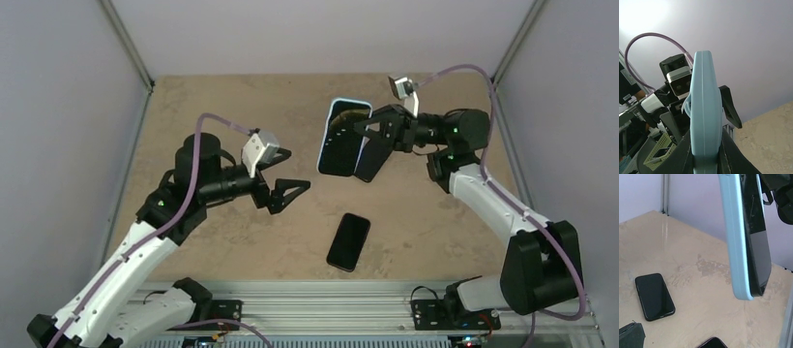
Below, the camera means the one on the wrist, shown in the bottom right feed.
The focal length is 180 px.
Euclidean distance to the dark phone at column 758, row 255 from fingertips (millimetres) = 57
